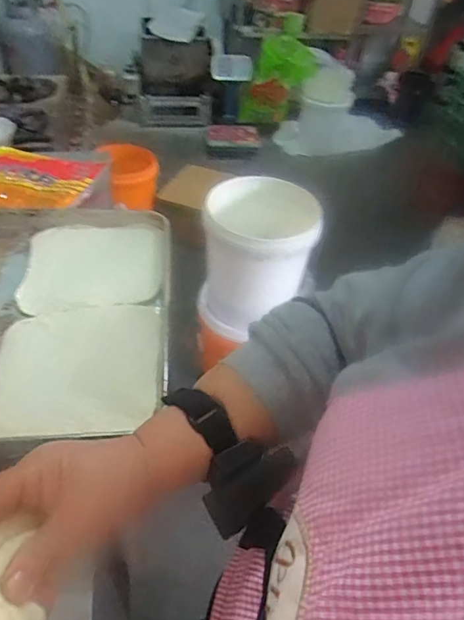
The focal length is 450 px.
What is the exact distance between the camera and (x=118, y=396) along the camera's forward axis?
1.678 ft

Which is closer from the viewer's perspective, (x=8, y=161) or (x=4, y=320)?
(x=4, y=320)

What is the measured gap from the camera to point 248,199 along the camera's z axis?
53.12 inches

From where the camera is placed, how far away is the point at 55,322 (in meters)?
0.591

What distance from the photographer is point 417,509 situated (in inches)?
7.45

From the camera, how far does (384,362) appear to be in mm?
267

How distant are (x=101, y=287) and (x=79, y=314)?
5.4 centimetres

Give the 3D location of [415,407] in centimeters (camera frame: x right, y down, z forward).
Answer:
(9.1, 4.8, 22.4)

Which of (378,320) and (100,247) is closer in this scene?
(378,320)

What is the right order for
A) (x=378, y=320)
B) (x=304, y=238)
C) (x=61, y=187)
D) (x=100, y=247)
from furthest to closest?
(x=304, y=238) > (x=61, y=187) > (x=100, y=247) > (x=378, y=320)

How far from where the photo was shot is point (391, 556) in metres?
0.188

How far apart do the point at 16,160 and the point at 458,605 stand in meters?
1.085

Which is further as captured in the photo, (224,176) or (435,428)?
(224,176)

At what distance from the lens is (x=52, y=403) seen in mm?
498

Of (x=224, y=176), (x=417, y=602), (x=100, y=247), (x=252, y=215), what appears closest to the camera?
(x=417, y=602)

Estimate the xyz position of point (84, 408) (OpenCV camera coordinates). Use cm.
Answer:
(-16.2, 10.8, 49.7)

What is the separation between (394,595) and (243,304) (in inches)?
44.70

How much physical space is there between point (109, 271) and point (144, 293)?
0.072m

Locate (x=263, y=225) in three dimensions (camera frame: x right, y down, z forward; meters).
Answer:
(0.101, -0.274, 1.456)

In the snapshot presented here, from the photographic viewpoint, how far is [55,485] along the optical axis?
0.275m

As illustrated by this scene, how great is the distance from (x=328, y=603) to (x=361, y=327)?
186 mm

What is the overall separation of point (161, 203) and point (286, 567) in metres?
1.927

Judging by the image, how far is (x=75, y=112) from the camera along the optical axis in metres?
2.540
